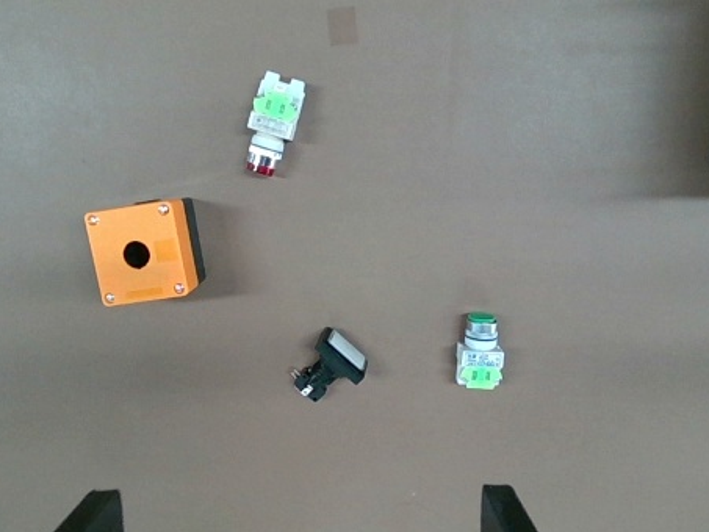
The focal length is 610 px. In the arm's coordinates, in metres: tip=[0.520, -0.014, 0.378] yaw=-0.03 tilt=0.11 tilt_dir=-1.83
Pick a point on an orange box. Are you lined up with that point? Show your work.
Orange box: pixel (146, 243)
Going straight down, the gripper lands at: (343, 256)
Error right in the picture ≈ -0.154 m
Error up in the picture ≈ 0.024 m
Picture right, in the arm's axes = (cos(yaw), sin(yaw)) = (cos(-0.03), sin(-0.03)) = (1.000, -0.030)
Picture up, in the arm's axes = (-sin(yaw), cos(yaw)) = (0.030, 1.000)
Move = error right × picture right + error up × picture up = -0.154 × (1.000, -0.030) + 0.024 × (0.030, 1.000) = (-0.153, 0.029) m
Goal = tip + move = (0.520, -0.014) + (-0.153, 0.029) = (0.367, 0.015) m
Length of the move = √((-0.153)² + 0.029²) = 0.156 m
Lined up (within 0.02 m)? 0.156 ≥ 0.02, so no
